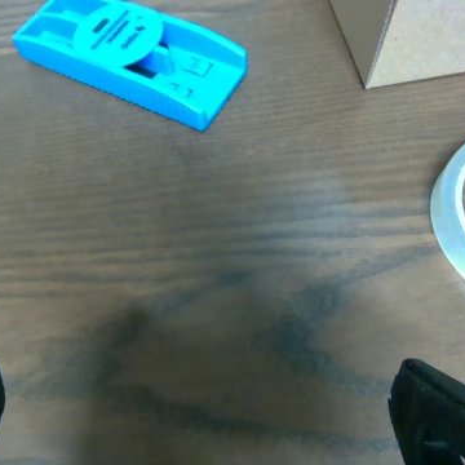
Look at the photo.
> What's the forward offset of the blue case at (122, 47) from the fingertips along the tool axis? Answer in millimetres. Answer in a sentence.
For the fingertips to be even with the blue case at (122, 47), the arm must advance 187 millimetres.
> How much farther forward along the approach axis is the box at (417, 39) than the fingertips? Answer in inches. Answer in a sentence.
The forward distance from the fingertips along the gripper's axis to the box at (417, 39) is 6.5 inches.
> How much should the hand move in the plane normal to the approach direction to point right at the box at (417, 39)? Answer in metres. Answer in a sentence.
The alignment correction needed for the box at (417, 39) in the gripper frame is 0.115 metres to the right and 0.067 metres up.
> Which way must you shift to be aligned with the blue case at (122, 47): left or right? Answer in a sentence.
To center on the blue case at (122, 47), the arm must translate left.
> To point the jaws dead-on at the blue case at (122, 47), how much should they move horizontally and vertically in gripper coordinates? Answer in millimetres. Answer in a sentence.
Aligning the claw with the blue case at (122, 47) in the gripper's own frame takes 40 millimetres to the left and 62 millimetres up.
